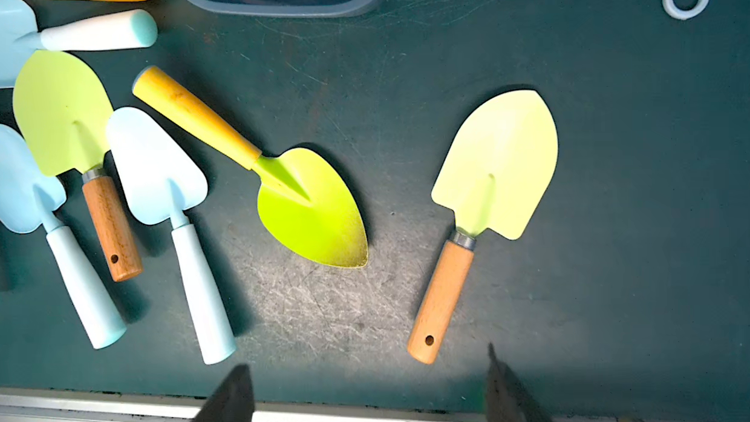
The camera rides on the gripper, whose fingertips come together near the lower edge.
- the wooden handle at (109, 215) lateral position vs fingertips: 21 cm to the left
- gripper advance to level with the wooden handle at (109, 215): 21 cm
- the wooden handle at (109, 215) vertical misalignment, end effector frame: 9 cm down
